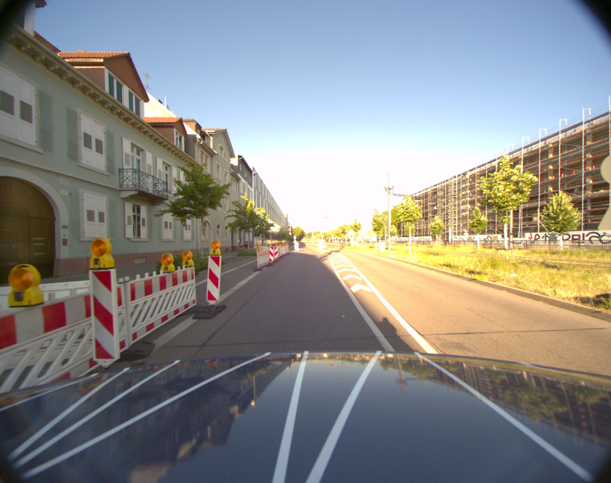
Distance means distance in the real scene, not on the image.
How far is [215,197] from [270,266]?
541cm

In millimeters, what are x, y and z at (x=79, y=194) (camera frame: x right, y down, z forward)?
(-10017, -2158, 9473)

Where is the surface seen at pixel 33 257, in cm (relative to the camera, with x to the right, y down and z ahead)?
(-1012, 49, 793)

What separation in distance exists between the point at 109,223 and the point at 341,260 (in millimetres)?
14695

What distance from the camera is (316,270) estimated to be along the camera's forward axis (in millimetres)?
11990

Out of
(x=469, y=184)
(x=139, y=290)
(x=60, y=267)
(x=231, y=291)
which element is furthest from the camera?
(x=469, y=184)

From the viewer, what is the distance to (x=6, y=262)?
7.27 meters

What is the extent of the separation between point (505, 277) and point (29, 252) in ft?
56.8

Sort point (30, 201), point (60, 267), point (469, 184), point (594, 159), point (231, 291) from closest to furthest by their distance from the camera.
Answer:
1. point (231, 291)
2. point (30, 201)
3. point (60, 267)
4. point (594, 159)
5. point (469, 184)

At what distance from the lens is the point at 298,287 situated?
779 cm

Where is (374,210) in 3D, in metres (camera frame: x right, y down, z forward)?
(9.89, -4.89, 31.37)

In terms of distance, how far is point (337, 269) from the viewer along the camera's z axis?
38.8 ft

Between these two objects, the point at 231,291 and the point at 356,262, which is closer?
the point at 231,291

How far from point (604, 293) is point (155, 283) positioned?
34.0 ft

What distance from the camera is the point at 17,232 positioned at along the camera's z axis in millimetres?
7525

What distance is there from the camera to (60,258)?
8.70 m

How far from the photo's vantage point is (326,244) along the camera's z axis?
79910 mm

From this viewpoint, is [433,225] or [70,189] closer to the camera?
[70,189]

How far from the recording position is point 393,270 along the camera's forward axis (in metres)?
10.8

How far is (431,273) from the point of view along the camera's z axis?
31.3ft

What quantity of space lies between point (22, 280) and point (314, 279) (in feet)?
34.5

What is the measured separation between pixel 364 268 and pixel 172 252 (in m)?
14.0

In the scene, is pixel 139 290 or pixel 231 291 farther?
pixel 231 291
